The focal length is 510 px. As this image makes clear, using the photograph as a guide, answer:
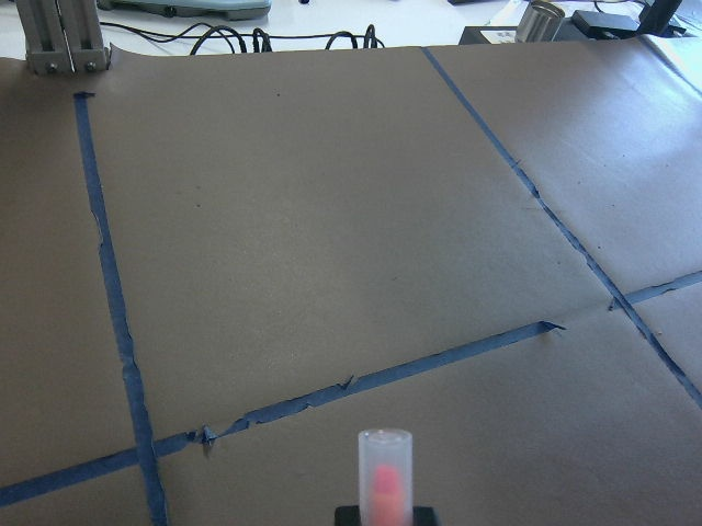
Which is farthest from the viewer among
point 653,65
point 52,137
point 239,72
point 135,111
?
point 653,65

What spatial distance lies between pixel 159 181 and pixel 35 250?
4.28 inches

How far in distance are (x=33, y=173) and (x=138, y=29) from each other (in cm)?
42.2

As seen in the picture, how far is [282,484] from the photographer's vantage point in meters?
0.30

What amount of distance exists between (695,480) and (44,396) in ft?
1.44

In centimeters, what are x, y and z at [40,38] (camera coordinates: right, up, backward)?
(-27.5, 20.1, -44.7)

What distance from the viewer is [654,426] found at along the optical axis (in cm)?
37.9

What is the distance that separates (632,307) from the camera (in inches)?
17.67

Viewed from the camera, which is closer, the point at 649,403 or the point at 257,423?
the point at 257,423

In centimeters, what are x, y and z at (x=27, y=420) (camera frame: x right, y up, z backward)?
(-18.9, -9.0, -29.6)

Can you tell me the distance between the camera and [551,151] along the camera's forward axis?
0.57 meters

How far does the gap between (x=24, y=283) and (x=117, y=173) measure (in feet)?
0.39

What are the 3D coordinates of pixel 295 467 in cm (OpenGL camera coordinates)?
(-3.4, -12.3, -31.0)

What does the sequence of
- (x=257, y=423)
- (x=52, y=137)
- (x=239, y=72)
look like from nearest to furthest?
1. (x=257, y=423)
2. (x=52, y=137)
3. (x=239, y=72)

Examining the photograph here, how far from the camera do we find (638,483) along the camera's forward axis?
13.70 inches

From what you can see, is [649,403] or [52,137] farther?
[52,137]

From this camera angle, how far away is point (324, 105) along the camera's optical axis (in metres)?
0.54

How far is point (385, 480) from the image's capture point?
15.4cm

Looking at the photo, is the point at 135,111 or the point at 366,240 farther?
the point at 135,111

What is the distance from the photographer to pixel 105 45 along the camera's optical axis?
491 millimetres

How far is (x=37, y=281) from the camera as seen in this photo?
351mm

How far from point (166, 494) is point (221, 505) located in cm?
3.1

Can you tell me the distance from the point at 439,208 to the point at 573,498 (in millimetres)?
259
